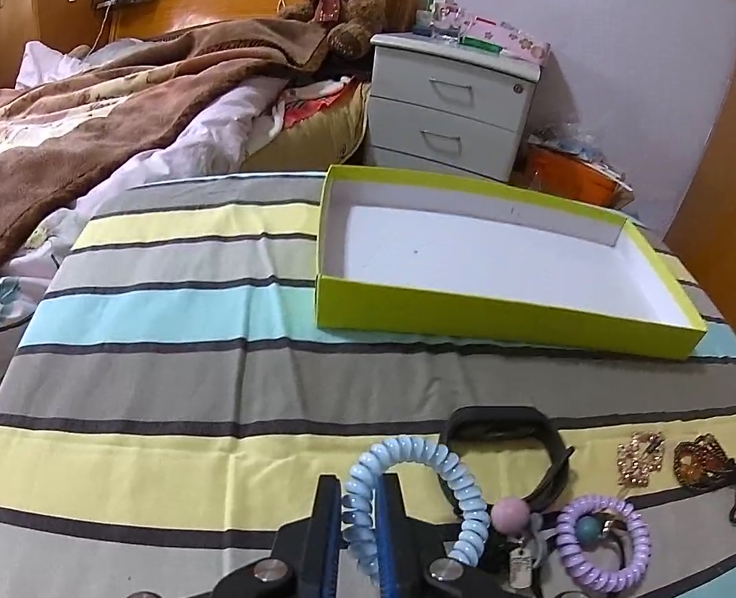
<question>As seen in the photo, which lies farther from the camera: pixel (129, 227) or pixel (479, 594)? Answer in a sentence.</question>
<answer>The farther one is pixel (129, 227).</answer>
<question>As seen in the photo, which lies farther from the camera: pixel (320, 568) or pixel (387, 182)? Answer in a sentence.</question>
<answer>The farther one is pixel (387, 182).</answer>
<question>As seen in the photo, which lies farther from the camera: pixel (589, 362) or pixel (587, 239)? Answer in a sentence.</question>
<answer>The farther one is pixel (587, 239).</answer>
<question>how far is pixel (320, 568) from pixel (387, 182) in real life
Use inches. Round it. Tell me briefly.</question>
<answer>About 12 inches.</answer>
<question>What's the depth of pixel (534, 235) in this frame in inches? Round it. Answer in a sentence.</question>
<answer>That's 13 inches.</answer>
